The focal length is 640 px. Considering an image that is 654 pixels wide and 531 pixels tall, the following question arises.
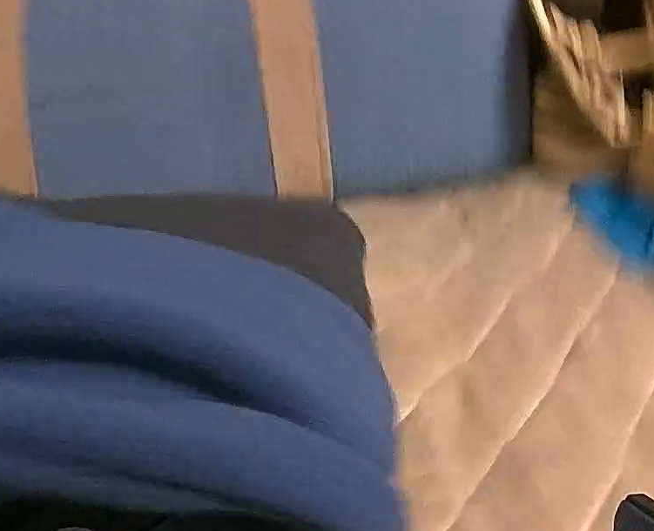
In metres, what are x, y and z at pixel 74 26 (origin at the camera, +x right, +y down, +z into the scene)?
(-0.182, -0.172, 0.420)

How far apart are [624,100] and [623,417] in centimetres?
25.8

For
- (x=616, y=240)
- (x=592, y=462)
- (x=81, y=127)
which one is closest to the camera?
(x=592, y=462)

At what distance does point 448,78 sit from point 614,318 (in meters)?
0.224

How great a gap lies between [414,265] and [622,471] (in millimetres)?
187

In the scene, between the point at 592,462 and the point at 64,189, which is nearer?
the point at 592,462

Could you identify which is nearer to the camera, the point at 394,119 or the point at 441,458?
the point at 441,458

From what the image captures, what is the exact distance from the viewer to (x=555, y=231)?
39.9cm

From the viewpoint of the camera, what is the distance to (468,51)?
448mm

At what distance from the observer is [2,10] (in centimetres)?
41.5

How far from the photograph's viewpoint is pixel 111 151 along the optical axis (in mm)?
438

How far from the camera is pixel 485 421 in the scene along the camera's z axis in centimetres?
25.0

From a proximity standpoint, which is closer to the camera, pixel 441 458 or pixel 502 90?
pixel 441 458

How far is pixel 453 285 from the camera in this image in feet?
1.152

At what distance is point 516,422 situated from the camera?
0.247m

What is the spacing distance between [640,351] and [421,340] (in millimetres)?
104

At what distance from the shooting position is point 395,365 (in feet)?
0.959

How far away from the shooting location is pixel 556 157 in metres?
0.454

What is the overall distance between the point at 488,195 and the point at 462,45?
4.37 inches

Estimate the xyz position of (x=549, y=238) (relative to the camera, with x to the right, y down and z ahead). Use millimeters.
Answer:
(137, -18, 390)

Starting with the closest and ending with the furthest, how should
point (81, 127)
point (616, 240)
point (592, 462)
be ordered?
point (592, 462) < point (616, 240) < point (81, 127)

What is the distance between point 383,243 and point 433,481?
20.0cm

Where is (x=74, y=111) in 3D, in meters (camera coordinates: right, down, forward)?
(-0.179, -0.110, 0.429)
